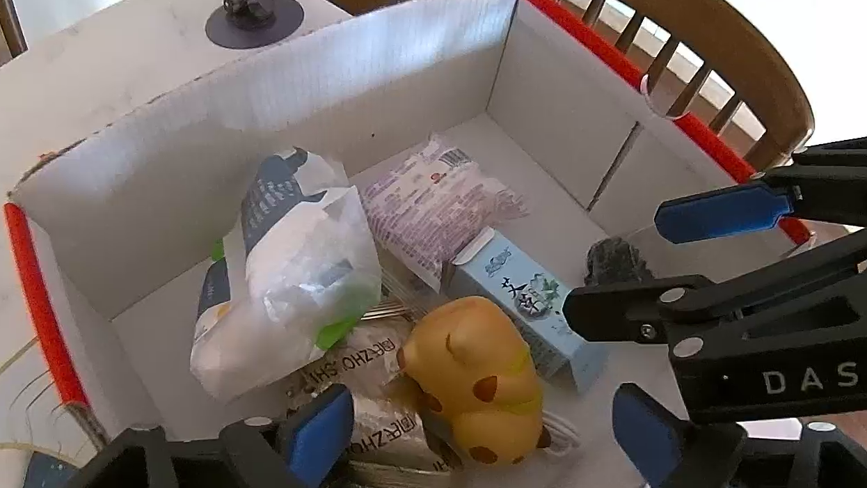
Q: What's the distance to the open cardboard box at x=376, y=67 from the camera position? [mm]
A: 244 mm, roughly.
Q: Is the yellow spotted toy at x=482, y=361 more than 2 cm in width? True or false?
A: True
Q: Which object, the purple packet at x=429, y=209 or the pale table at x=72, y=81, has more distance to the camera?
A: Probably the pale table.
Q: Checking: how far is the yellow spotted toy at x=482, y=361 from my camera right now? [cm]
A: Approximately 19.4 cm.
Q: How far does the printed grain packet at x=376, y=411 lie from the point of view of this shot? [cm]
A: I'd estimate 19.7 cm.
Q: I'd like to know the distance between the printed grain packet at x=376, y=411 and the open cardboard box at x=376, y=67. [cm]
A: It's about 16.4 cm.
